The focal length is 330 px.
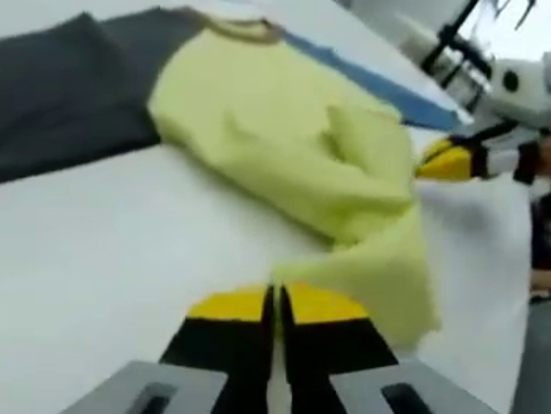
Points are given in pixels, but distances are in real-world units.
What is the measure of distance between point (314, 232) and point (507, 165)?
194 millimetres

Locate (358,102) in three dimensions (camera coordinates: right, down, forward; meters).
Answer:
(0.095, -0.116, 0.357)

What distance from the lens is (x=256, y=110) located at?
247mm

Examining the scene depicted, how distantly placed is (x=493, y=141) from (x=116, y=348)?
0.317 meters

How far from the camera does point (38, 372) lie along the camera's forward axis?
8.8 centimetres

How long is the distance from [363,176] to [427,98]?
19.45 inches

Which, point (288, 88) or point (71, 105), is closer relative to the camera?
point (71, 105)

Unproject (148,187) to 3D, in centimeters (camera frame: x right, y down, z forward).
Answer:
(-6.6, -0.9, 16.4)

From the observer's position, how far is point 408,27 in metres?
1.952

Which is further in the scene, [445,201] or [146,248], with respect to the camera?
[445,201]

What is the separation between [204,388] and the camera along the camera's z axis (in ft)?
0.200

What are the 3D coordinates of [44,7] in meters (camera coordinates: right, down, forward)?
(-0.209, -0.165, 0.202)

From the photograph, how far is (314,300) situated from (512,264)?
342mm

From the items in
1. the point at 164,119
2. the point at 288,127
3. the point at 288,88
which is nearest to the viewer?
the point at 164,119

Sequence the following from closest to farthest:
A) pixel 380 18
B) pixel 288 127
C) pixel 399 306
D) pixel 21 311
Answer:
pixel 21 311 → pixel 399 306 → pixel 288 127 → pixel 380 18

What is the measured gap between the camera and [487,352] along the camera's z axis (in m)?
0.205

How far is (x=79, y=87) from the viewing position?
0.176m

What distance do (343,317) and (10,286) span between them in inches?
4.84

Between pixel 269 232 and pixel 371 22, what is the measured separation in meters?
4.886

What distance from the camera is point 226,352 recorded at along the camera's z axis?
0.075 metres

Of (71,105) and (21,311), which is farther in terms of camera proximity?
(71,105)

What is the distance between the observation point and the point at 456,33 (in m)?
0.803

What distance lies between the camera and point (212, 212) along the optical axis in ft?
0.577
